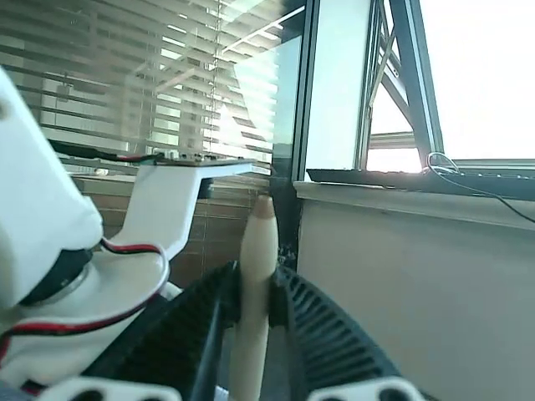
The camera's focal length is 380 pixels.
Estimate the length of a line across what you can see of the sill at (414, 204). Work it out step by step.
True size: about 3.2 cm
Opposite edges: (413, 214), (416, 192)
Size in the image = sqrt((416 - 413)^2 + (214 - 192)^2) = 22 px
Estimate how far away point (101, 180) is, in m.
0.590
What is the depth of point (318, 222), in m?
0.709
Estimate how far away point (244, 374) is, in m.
0.131
